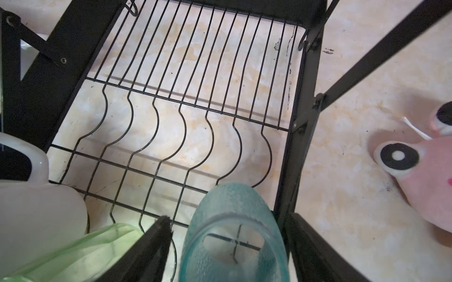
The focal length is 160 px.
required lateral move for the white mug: Left
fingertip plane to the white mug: 1.1 inches
